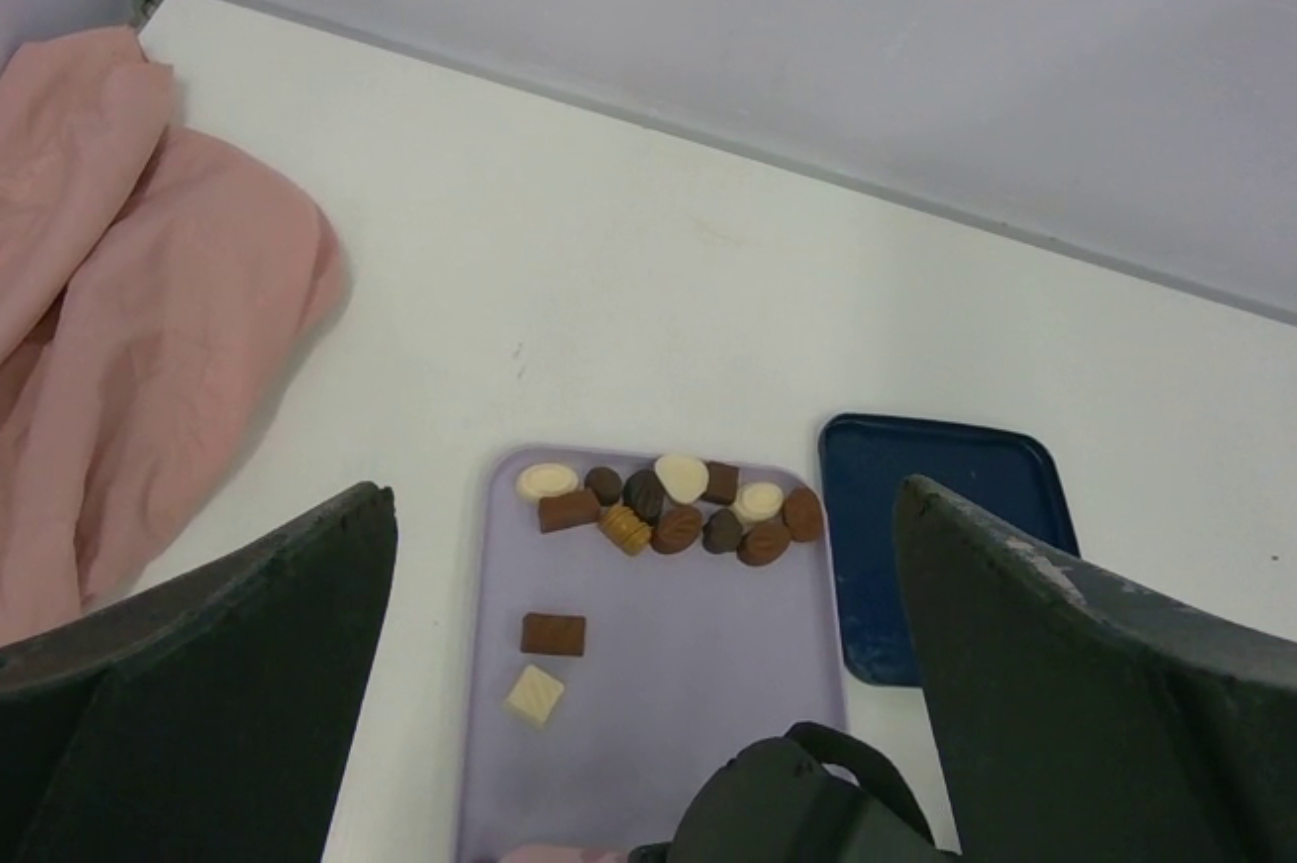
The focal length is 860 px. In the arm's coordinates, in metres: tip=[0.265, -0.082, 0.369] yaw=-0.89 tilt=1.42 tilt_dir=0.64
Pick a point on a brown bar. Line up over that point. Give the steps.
Brown bar: pixel (555, 634)
Where the gripper would land: (473, 760)
Error right in the image ≈ 0.038 m
Error up in the image ≈ 0.066 m
Image right, in the arm's axes = (cos(yaw), sin(yaw)) = (cos(-0.89), sin(-0.89)) = (0.629, -0.777)
Image up, in the arm's axes = (-sin(yaw), cos(yaw)) = (0.777, 0.629)
Move = error right × image right + error up × image up = 0.038 × (0.629, -0.777) + 0.066 × (0.777, 0.629) = (0.075, 0.012) m
Target = tip + move = (0.265, -0.082) + (0.075, 0.012) = (0.340, -0.070) m
Length of the move = √(0.075² + 0.012²) = 0.076 m
Lined up before the move (within 0.02 m)? 0.076 ≥ 0.02, so no
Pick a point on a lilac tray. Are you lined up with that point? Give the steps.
Lilac tray: pixel (711, 666)
Where the gripper would land: (473, 760)
Error right in the image ≈ 0.133 m
Error up in the image ≈ 0.056 m
Image right, in the arm's axes = (cos(yaw), sin(yaw)) = (cos(-0.89), sin(-0.89)) = (0.629, -0.777)
Image up, in the arm's axes = (-sin(yaw), cos(yaw)) = (0.777, 0.629)
Move = error right × image right + error up × image up = 0.133 × (0.629, -0.777) + 0.056 × (0.777, 0.629) = (0.127, -0.068) m
Target = tip + move = (0.265, -0.082) + (0.127, -0.068) = (0.392, -0.150) m
Length of the move = √(0.127² + (-0.068)²) = 0.144 m
Lined up (within 0.02 m)? 0.144 ≥ 0.02, so no
